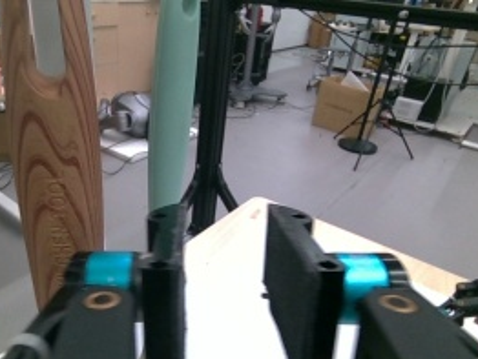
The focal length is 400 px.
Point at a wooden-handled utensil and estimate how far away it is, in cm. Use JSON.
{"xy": [51, 155], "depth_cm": 10.0}
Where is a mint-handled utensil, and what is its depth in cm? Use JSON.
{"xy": [172, 101], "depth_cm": 11.2}
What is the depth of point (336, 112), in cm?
299.6
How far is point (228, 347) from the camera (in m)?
0.513
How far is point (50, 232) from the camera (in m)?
0.112
